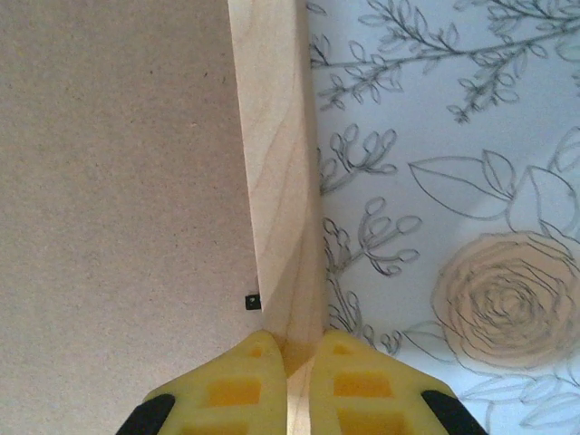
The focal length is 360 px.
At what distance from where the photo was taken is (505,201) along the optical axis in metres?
0.087

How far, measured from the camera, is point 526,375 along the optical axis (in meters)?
0.094

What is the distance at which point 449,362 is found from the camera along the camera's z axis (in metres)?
0.097

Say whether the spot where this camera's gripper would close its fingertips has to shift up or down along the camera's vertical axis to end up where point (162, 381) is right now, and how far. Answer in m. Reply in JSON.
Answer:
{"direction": "down", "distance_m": 0.019}

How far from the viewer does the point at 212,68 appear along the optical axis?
9.4 cm

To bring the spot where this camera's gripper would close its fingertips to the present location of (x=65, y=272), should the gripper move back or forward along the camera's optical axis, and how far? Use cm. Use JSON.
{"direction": "forward", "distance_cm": 2.4}

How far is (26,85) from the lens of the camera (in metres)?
0.106

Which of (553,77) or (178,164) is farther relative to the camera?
(178,164)

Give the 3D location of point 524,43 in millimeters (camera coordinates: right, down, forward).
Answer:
(53, -39, 79)

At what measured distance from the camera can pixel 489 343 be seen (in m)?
0.094

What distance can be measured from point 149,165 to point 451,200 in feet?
0.276

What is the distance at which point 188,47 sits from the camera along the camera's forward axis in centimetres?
9.4

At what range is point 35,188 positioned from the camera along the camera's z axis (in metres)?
0.113

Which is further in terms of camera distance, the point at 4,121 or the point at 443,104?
the point at 4,121

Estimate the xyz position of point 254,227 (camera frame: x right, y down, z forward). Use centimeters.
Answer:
(-1.0, 0.3, 9.3)

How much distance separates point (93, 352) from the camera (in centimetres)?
12.1

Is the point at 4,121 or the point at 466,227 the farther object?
the point at 4,121

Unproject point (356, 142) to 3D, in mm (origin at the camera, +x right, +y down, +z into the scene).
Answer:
(16, -19, 91)

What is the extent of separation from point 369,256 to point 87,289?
92 mm

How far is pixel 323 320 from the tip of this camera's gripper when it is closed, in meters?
0.011

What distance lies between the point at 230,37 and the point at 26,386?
0.470ft

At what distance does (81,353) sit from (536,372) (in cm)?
14.2

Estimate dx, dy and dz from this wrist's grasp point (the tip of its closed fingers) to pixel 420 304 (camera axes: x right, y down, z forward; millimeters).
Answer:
(33, -12, 3)

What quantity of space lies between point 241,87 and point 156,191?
40 mm

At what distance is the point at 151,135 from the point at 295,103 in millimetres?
44
